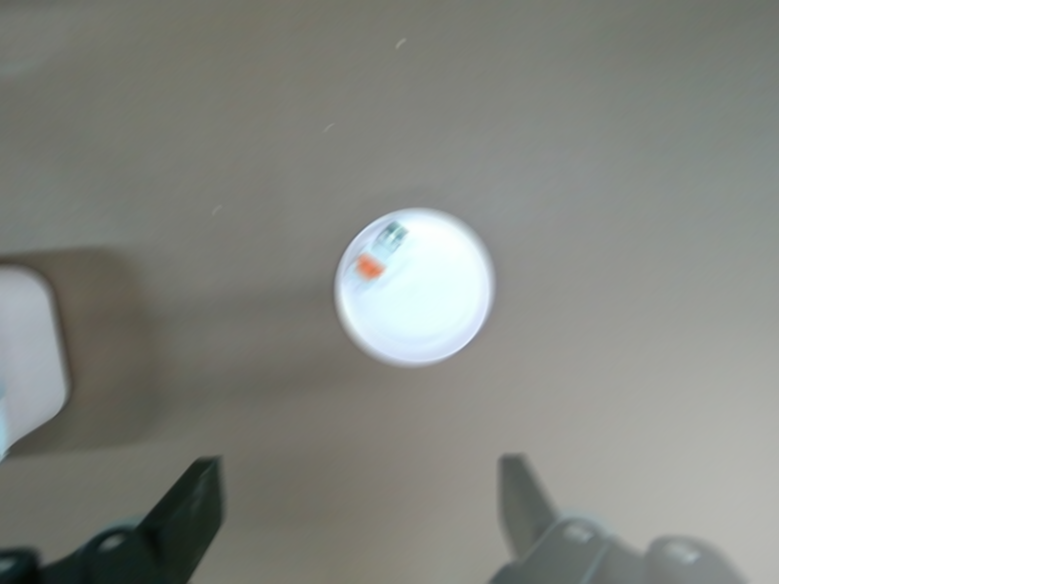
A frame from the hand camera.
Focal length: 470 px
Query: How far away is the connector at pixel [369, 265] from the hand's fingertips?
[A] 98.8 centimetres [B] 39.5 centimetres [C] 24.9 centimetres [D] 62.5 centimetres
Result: B
